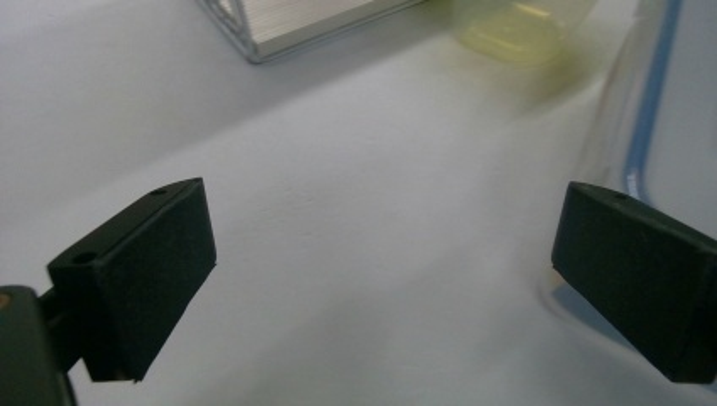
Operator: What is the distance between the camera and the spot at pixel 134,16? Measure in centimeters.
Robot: 26.9
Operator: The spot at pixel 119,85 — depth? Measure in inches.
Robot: 8.8
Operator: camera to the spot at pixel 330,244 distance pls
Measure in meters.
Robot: 0.159
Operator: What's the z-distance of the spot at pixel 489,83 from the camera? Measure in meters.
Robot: 0.222
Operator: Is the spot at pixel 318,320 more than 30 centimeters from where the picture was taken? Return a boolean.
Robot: False
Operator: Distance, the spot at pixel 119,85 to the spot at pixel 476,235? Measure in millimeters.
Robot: 225
